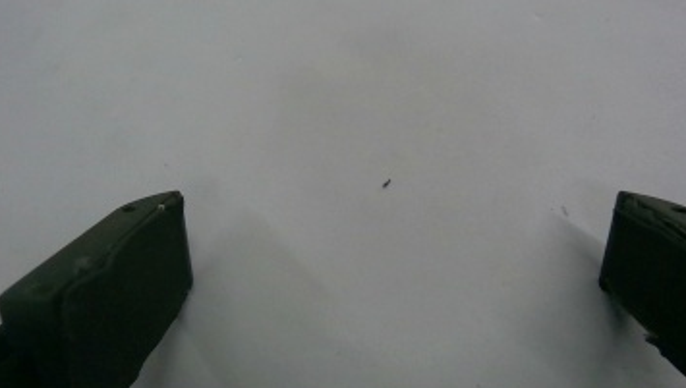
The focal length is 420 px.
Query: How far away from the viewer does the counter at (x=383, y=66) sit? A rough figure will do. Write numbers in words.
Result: one hundred twenty-two millimetres
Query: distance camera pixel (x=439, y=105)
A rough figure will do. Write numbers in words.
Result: one hundred sixteen millimetres
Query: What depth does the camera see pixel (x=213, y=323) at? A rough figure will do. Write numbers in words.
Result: ninety-four millimetres
